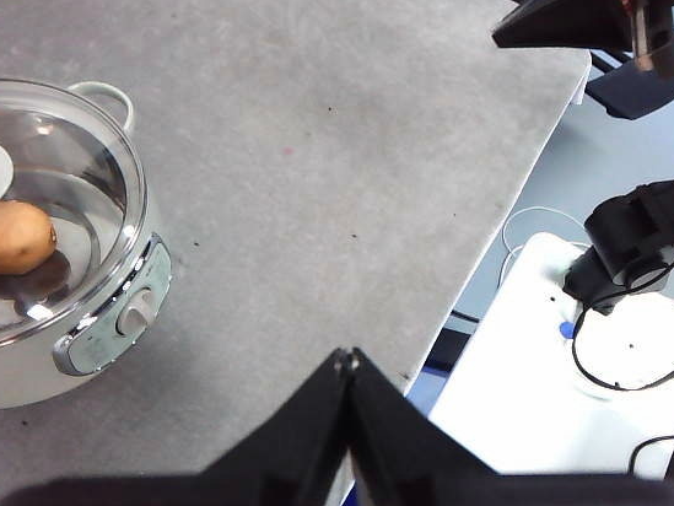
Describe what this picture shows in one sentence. A round white cooking appliance with a brown, potato-like item inside sits on a grey tabletop, with black gripper fingers at the bottom and black robotic equipment off the table's edge to the right.
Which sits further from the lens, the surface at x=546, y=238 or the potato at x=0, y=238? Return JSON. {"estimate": "surface at x=546, y=238"}
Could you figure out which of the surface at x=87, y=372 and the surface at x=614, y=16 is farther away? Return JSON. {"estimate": "surface at x=87, y=372"}
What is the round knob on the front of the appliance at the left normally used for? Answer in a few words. Adjusting the appliance's setting
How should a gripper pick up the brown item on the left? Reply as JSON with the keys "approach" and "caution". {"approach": "Come down from above and close gently around its sides", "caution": "Avoid hitting the rim around it and don't squeeze too hard"}
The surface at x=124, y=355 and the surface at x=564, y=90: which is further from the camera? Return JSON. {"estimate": "surface at x=564, y=90"}
